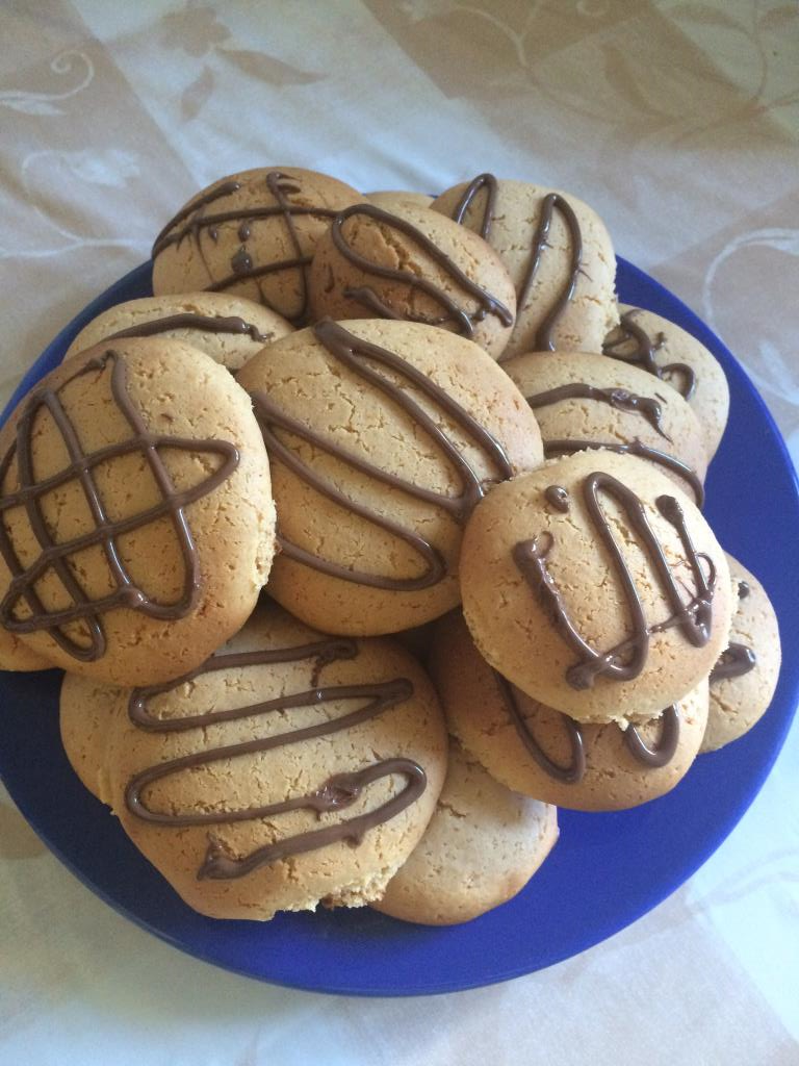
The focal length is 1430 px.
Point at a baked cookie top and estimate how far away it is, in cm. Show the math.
Location: (596, 586)
Endpoints: (488, 497), (705, 676)
Size in pixels = sqrt((705 - 488)^2 + (676 - 497)^2) = 281 px
Real size: about 6.1 cm
Depth = focal length * real size / size in pixels = 1430 * 6.1 / 281 = 31.0 cm
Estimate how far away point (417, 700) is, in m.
0.339
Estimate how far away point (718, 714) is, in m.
0.360
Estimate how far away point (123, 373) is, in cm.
32.2
